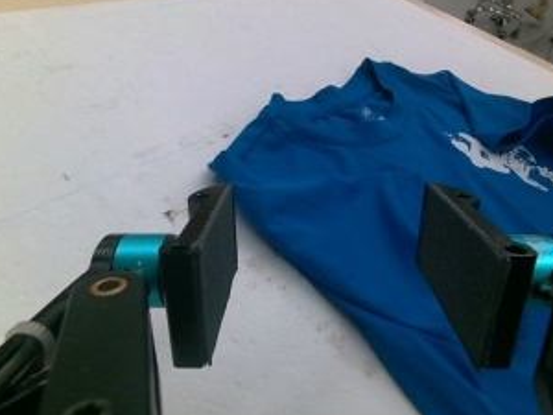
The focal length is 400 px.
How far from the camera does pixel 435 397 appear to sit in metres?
0.158

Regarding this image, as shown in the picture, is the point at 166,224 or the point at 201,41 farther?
the point at 201,41

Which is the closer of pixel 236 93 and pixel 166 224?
pixel 166 224

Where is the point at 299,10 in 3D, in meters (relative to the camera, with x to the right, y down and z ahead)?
(0.026, -0.220, 0.445)

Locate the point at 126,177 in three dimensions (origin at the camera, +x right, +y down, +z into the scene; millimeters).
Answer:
(-81, -16, 220)

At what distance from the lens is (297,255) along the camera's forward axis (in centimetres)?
19.1

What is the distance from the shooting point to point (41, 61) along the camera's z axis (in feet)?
0.922

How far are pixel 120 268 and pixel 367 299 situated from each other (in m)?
0.126

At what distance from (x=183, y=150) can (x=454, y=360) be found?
0.597 ft

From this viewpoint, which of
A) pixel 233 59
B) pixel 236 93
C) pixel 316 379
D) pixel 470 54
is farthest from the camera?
pixel 470 54

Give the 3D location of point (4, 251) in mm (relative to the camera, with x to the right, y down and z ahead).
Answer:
(-117, 19, 176)

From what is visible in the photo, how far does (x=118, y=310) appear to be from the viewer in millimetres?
65

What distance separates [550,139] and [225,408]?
1.099 feet

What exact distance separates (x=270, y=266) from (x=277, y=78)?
18.8 cm

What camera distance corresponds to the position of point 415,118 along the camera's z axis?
0.318m

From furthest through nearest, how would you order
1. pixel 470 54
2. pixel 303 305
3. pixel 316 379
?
pixel 470 54
pixel 303 305
pixel 316 379

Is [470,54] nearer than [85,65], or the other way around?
[85,65]

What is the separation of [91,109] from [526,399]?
11.09 inches

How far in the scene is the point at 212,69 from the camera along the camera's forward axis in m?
0.317

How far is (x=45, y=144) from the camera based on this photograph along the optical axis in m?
0.226

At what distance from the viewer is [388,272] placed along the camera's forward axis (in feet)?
0.646

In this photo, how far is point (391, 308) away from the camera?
0.178 meters

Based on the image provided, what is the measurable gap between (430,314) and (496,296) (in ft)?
0.378
